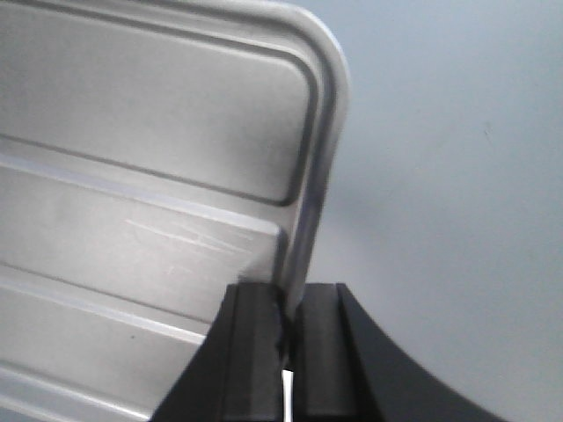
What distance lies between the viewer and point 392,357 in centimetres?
7.7

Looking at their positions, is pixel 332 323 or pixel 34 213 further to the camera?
pixel 34 213

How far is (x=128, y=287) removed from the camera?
135 millimetres

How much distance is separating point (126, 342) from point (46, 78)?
83 mm

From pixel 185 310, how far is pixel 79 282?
0.115 feet

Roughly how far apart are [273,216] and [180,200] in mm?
27

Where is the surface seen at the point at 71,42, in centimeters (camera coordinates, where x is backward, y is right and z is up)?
(-11.5, -5.5, 4.0)

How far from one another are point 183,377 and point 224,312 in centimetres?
2.5

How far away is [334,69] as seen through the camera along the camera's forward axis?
101 mm

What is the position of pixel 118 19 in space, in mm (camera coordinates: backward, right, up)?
(-111, -41, 45)

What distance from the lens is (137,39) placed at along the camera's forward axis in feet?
0.366

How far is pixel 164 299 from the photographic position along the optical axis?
0.440ft

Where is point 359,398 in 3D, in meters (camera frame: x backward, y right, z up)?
(-0.074, 0.013, -0.034)

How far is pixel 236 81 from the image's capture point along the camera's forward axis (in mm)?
109

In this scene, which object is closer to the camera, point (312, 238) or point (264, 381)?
point (264, 381)

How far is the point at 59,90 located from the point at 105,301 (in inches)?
2.55

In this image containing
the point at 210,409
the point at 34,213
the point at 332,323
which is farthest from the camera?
the point at 34,213

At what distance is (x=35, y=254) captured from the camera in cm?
13.7

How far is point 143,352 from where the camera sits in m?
0.141

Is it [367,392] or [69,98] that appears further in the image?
[69,98]

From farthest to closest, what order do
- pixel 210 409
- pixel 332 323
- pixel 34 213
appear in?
pixel 34 213
pixel 332 323
pixel 210 409

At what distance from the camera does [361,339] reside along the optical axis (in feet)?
0.272
